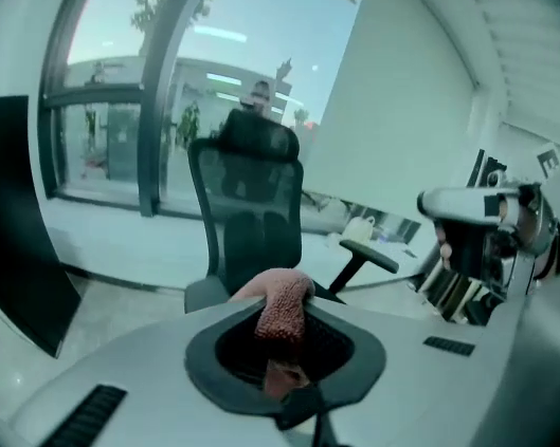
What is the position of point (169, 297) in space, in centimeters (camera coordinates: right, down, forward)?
(-71.6, 49.0, 87.3)

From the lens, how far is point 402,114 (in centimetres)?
80.0

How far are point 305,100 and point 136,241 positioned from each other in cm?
120.7

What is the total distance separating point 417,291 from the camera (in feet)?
5.174

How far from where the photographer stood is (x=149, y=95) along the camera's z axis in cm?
51.8

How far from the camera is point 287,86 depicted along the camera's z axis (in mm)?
723

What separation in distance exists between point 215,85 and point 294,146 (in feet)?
1.904

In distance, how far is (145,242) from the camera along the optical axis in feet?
2.245

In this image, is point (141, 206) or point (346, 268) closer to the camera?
point (346, 268)

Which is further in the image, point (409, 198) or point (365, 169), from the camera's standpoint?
point (409, 198)

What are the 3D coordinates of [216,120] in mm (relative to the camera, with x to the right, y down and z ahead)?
(-350, -566, 752)

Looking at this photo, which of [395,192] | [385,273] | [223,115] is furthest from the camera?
[385,273]

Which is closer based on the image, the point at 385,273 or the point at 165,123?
the point at 165,123

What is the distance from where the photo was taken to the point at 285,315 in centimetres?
8.1

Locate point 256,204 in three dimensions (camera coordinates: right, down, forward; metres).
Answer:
(-0.095, -0.078, 0.646)

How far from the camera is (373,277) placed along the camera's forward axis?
137.4 centimetres

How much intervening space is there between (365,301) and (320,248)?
2.528 ft

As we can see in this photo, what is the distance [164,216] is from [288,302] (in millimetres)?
1093

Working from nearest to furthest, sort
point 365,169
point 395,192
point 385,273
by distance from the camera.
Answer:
point 365,169
point 395,192
point 385,273

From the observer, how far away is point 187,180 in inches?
35.56

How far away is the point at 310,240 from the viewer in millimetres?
1191

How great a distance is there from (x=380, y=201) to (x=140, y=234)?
1626 millimetres

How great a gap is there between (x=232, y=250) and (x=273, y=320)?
0.526 m
